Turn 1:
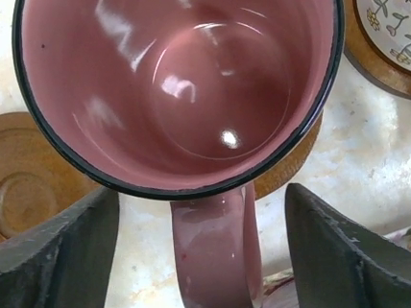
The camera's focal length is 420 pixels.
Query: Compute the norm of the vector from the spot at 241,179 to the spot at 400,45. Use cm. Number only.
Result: 12.1
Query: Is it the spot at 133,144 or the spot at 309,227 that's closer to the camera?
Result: spot at 309,227
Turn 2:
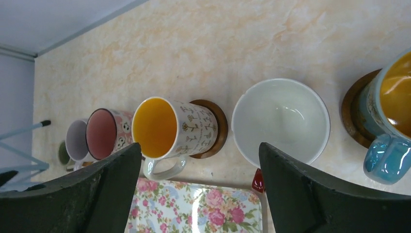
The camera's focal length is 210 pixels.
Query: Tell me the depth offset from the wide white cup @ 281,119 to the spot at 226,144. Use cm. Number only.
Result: 5.3
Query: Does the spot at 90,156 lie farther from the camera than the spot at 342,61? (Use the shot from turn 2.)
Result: Yes.
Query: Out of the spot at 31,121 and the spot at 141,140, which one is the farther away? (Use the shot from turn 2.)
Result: spot at 31,121
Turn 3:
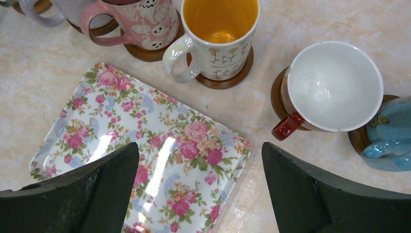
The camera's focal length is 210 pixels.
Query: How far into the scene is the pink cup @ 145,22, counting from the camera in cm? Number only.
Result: 27.0
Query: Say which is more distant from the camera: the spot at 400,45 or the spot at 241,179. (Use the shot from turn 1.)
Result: spot at 400,45
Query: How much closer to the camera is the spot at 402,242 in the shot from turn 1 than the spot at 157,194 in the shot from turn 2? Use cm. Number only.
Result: 23.2
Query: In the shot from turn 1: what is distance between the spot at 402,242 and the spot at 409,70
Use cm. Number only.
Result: 8.6
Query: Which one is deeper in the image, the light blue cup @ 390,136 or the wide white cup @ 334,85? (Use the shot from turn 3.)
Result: wide white cup
